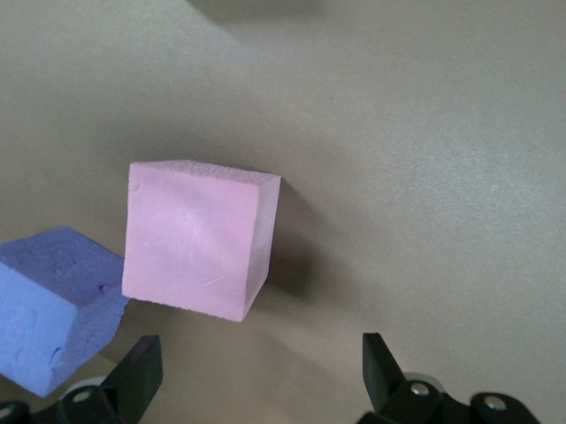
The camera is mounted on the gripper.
Does the pink block seen at <201, 218> lie within 30 millimetres of the gripper's fingertips in a direct line? No
Image-space vertical direction needed to move the pink block seen at <201, 218> onto the purple block seen at <64, 302>: up or down? down
With the gripper not moving, is it right or left that the purple block seen at <64, 302> must go in the image to align with it? right
